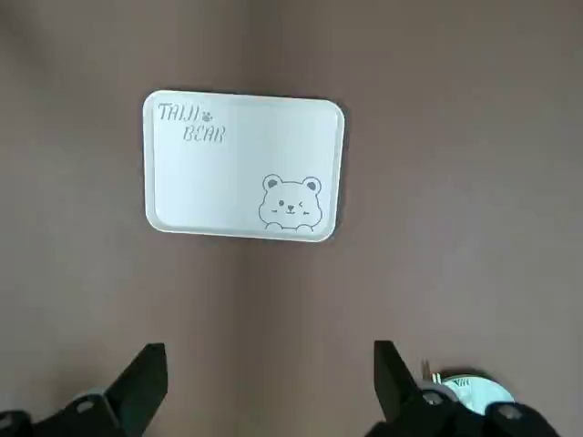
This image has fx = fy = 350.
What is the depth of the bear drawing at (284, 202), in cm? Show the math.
True size: about 9.0 cm
Edges: (264, 201), (319, 204)
Apparent size = sqrt((319 - 264)^2 + (204 - 201)^2) = 55 px
Depth = focal length * true size / apparent size = 350 * 9.0 / 55 = 57.3 cm
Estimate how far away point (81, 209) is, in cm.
58.7
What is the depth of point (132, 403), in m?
0.111
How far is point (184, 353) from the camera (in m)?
0.636
